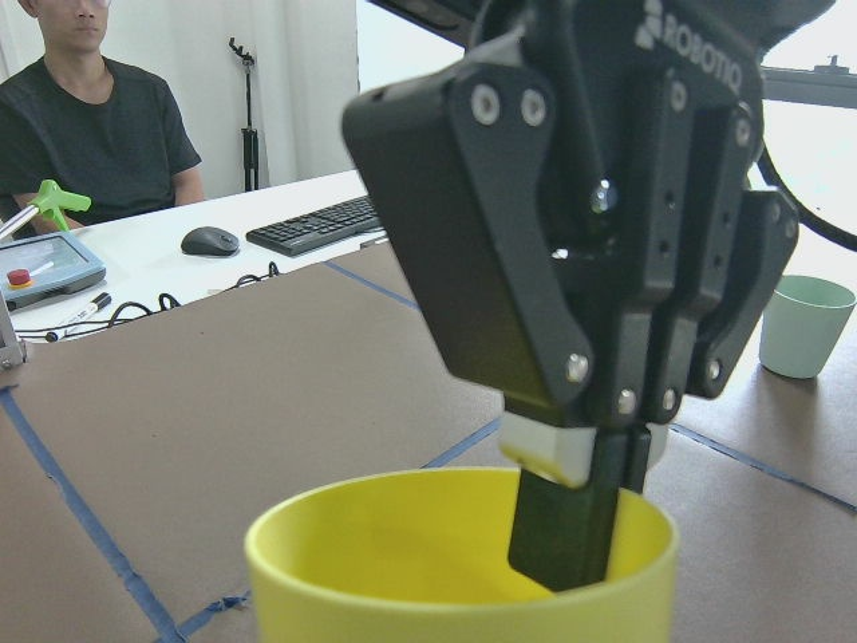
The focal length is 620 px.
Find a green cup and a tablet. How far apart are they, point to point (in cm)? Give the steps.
Green cup: at (808, 311), depth ≈ 56.3 cm
Tablet: at (60, 267), depth ≈ 100.2 cm
Gap across the image ≈ 94.0 cm
Depth gap = 100.2 − 56.3 = 43.9 cm
Total distance = √(gap across the image² + depth gap²) = √(94.0² + 43.9²) = 103.7 cm
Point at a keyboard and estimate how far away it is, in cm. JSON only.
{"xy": [326, 227], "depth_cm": 121.5}
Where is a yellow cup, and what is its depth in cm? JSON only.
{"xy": [391, 556], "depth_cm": 15.7}
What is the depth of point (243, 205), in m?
1.400
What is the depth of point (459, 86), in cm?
9.6
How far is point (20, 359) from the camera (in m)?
0.592
